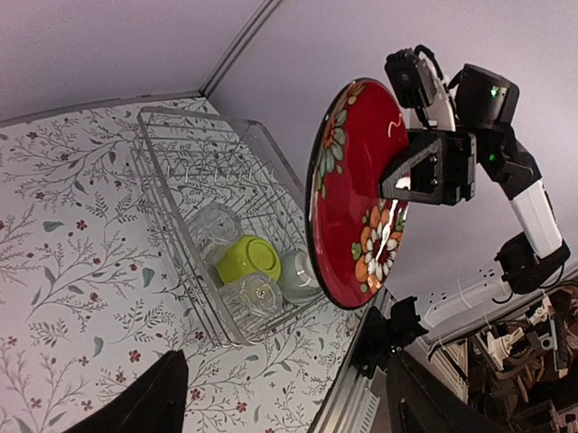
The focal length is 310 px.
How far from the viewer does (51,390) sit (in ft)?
0.772

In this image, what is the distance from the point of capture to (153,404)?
0.218 feet

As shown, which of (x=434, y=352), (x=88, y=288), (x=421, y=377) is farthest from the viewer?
(x=434, y=352)

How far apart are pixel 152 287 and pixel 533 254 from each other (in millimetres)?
614

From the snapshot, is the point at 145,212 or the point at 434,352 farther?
the point at 434,352

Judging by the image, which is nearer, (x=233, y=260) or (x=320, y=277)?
(x=320, y=277)

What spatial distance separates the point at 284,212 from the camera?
730 mm

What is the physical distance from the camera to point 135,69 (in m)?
0.551

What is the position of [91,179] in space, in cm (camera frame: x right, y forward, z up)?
(-31.4, 43.0, 5.2)

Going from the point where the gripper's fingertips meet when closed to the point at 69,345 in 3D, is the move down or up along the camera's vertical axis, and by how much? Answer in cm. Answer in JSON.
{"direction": "down", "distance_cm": 10.7}

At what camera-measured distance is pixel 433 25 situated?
542 mm

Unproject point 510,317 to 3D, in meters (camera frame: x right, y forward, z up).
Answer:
(0.619, 0.659, -0.289)

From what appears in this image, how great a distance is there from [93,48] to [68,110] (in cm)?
12.9

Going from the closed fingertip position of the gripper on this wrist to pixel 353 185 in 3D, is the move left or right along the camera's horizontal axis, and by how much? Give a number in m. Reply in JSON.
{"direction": "right", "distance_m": 0.045}

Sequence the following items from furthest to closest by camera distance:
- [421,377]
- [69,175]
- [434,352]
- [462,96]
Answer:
[434,352], [69,175], [462,96], [421,377]

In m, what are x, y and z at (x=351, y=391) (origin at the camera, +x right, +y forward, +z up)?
(0.129, 0.526, -0.351)

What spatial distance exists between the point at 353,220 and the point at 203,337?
12.54 inches

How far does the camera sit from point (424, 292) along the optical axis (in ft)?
2.573

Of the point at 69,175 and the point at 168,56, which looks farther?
the point at 168,56

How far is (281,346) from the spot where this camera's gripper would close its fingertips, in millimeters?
439

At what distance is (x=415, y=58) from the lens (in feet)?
0.730

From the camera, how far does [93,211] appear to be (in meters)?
0.405

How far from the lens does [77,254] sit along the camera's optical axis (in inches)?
13.90

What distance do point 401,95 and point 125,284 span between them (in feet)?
1.341

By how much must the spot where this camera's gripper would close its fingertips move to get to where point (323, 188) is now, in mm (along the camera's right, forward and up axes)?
(21, 80, 65)

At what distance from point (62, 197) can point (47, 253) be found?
9.8 cm

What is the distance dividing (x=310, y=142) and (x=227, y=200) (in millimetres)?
279
